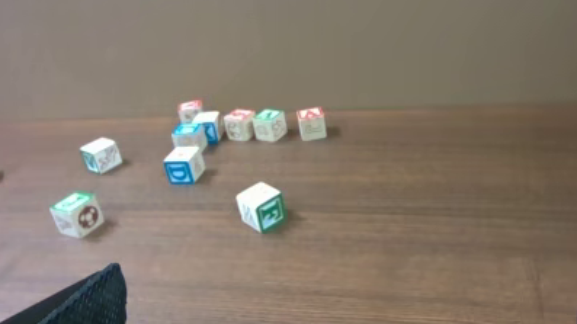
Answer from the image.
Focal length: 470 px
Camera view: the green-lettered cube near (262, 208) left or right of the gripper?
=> In this image, the green-lettered cube near (262, 208) sits on the gripper's left.
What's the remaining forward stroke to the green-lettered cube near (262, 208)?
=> Counting only the direction the gripper points, the green-lettered cube near (262, 208) is ahead of the jaw tips by 27.2 cm.
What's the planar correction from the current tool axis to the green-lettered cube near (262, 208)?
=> The in-plane displacement from the gripper axis to the green-lettered cube near (262, 208) amounts to 8.1 cm to the left and 16.9 cm down.
